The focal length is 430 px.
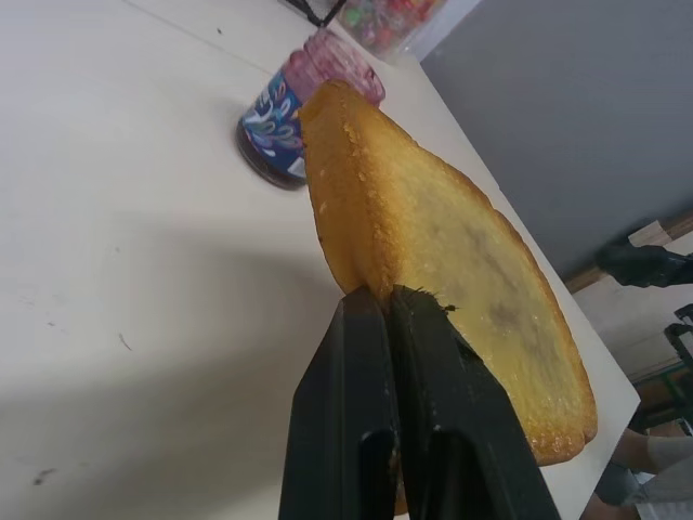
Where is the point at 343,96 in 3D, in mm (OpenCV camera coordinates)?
(0, -44, 112)

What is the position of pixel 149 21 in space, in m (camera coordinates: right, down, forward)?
(-0.122, -0.151, 0.264)

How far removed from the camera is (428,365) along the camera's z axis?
6.7cm

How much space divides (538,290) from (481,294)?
75mm

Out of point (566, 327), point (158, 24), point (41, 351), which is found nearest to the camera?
point (41, 351)

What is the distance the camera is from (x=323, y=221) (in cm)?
10.2

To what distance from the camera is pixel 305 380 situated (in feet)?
0.224

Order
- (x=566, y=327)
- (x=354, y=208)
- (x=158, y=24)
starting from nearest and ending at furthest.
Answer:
(x=354, y=208), (x=566, y=327), (x=158, y=24)

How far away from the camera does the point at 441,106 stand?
77.7 centimetres

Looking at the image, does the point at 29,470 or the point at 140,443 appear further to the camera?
the point at 140,443

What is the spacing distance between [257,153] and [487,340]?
0.175 metres

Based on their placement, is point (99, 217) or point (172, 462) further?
point (99, 217)

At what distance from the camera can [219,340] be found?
0.166 meters

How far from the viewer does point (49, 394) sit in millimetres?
118

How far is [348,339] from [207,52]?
28.8 centimetres

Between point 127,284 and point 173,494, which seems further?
point 127,284

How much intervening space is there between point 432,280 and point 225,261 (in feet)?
0.358

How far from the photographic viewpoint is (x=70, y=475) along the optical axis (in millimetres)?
111

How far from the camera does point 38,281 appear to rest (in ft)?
0.437

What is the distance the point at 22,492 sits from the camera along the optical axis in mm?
103

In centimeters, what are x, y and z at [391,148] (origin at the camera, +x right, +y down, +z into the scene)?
(1.4, -3.5, 13.1)

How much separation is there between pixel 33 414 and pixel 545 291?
0.205 m

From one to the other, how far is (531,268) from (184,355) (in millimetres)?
164
